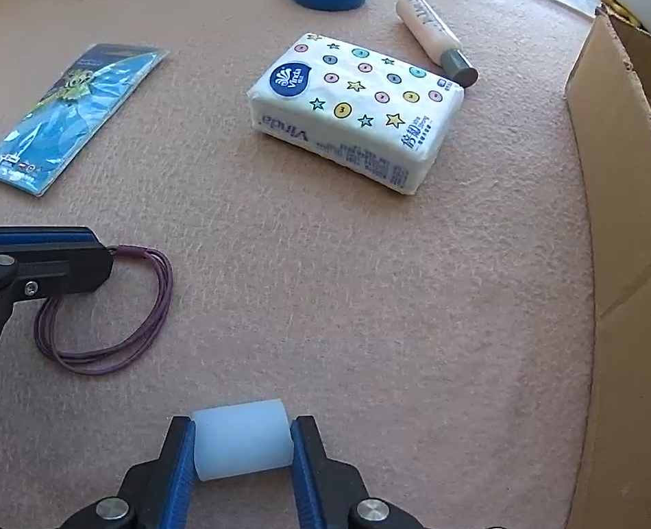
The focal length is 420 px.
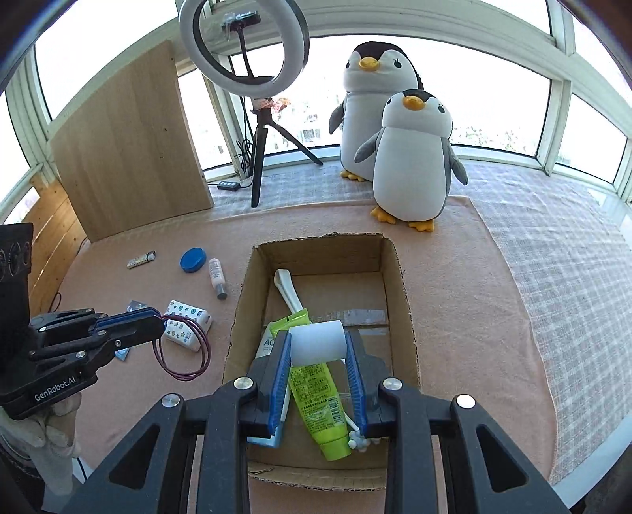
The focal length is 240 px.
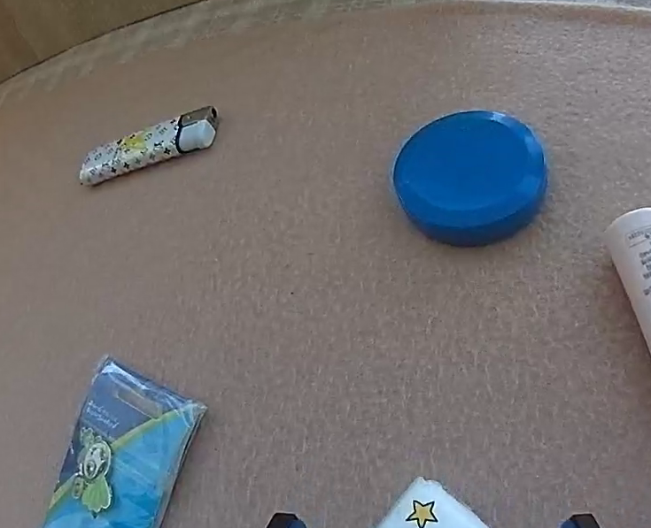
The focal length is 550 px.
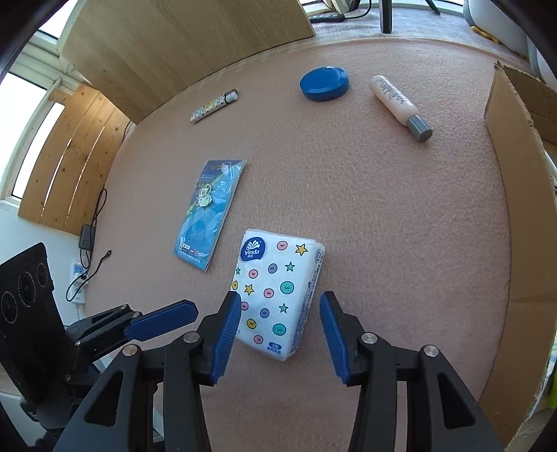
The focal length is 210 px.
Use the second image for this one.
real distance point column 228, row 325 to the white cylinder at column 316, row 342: 234 mm
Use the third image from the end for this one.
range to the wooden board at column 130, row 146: 379 mm
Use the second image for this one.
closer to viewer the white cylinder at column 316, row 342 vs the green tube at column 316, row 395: the white cylinder
